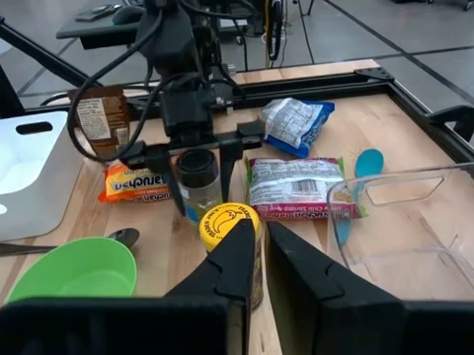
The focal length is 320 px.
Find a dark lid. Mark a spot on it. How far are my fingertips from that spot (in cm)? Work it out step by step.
Where the fingertips would meet: at (262, 233), depth ≈ 10.9 cm
Dark lid: at (196, 167), depth ≈ 33.1 cm
Ahead = object depth - fingertip depth = 33.1 - 10.9 = 22.2 cm
Right of the fingertips ≈ -4.6 cm
Down from the fingertips ≈ -3.1 cm
Total distance = √(ahead² + right² + down²) = √(22.2² + (-4.6)² + (-3.1)²) = 22.9 cm
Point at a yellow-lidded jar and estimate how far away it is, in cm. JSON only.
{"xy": [220, 220], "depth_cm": 26.2}
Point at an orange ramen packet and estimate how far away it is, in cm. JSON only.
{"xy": [132, 185], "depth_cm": 43.6}
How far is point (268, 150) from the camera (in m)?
0.518
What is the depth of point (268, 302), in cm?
32.2
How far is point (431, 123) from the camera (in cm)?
51.1
